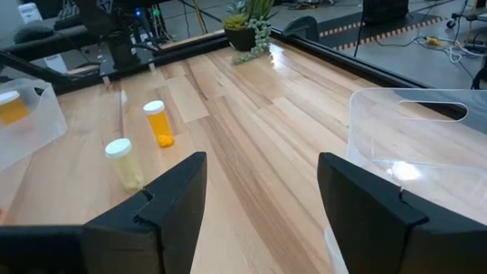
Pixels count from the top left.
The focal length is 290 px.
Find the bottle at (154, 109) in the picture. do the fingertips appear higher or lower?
Lower

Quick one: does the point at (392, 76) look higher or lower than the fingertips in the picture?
Higher

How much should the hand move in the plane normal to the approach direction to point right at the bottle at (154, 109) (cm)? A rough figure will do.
Left 12 cm, down 7 cm

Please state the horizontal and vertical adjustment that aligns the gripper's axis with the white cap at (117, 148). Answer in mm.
Left 136 mm, down 86 mm

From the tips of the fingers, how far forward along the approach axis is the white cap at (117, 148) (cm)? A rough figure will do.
18 cm

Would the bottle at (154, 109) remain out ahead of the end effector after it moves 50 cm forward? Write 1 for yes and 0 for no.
0

